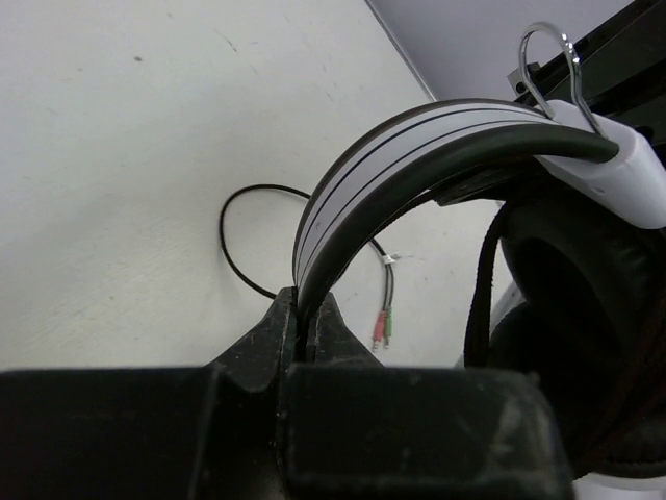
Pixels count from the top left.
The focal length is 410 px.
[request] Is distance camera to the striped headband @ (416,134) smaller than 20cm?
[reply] Yes
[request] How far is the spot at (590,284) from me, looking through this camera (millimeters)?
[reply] 144mm
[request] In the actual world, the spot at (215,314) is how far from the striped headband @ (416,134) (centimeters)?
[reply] 29.8cm
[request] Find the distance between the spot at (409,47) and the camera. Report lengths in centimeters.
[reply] 67.9cm
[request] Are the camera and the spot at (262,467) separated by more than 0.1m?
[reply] No
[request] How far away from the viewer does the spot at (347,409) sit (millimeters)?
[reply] 32mm
